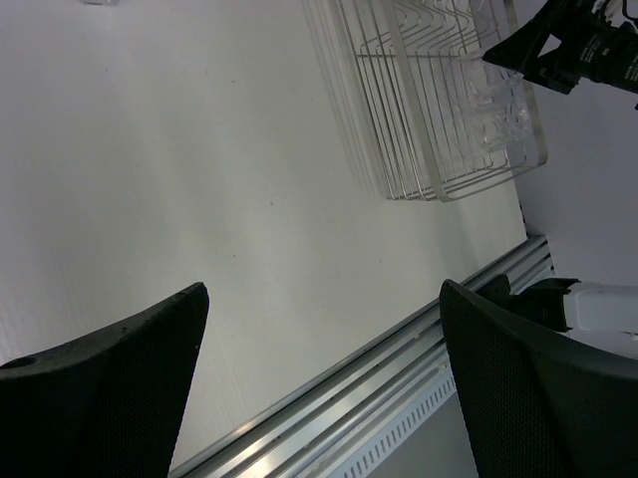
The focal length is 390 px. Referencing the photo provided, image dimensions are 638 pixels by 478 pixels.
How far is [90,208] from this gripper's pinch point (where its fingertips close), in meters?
0.27

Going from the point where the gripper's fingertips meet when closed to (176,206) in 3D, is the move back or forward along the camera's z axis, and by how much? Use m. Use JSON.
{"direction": "forward", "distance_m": 0.223}

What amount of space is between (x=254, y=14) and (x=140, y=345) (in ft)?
1.48

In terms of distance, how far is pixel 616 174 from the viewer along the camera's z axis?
0.71 m

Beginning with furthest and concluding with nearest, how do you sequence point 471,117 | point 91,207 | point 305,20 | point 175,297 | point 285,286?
point 471,117, point 305,20, point 285,286, point 91,207, point 175,297

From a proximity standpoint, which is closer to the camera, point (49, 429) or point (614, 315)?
point (49, 429)

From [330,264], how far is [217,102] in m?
0.22

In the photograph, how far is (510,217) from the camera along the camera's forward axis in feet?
2.49

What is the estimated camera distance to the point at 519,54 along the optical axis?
0.50 meters

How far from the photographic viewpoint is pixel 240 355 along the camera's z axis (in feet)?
1.31

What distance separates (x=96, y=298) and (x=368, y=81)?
433mm

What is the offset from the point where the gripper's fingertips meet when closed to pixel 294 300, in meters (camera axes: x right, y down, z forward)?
(-0.032, 0.049, 0.294)

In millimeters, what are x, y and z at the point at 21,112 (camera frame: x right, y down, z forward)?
(-240, -102, 306)

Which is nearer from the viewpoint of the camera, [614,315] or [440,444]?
[614,315]

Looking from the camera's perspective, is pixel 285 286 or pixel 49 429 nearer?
pixel 49 429

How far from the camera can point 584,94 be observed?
0.71 m

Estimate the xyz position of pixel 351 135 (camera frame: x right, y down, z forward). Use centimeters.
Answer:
(3.5, -13.9, 51.8)

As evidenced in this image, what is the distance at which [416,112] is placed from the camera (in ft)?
1.45

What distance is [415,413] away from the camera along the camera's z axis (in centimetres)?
54.8

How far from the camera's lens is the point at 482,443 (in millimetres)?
108

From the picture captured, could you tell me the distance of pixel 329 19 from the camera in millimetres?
513

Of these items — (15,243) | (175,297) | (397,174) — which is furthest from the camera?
(397,174)

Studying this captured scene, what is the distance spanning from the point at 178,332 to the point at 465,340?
0.291 feet

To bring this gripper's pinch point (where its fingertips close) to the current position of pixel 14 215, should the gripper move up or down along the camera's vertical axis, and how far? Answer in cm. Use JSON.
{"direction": "up", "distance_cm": 3.8}

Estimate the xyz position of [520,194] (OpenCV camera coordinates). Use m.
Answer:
(0.431, -0.101, 0.854)

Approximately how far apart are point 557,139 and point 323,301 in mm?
616

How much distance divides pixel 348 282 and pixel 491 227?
36.2 cm
